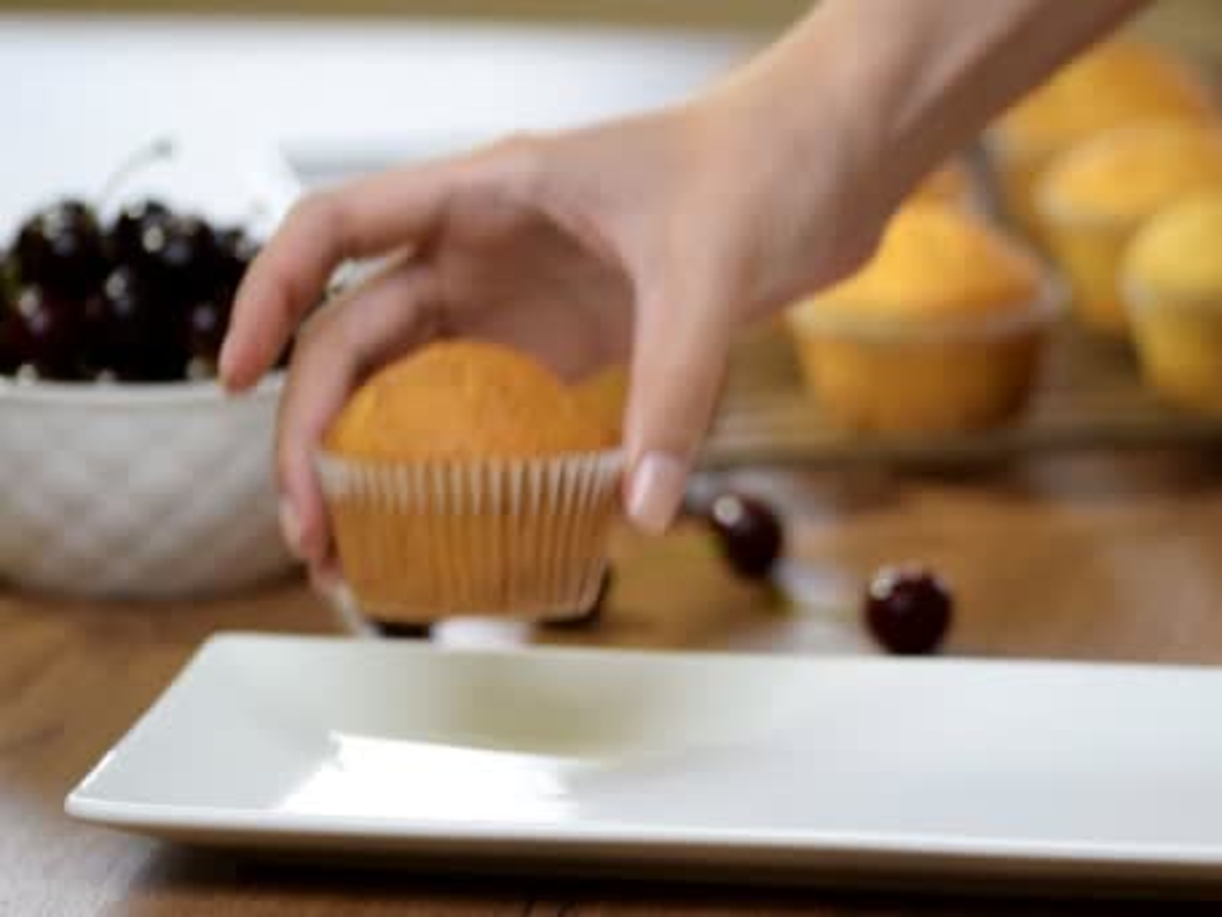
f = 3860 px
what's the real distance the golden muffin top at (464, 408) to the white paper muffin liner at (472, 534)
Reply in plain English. About 2.9cm.
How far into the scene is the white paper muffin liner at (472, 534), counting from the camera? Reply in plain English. The depth is 87.0cm.
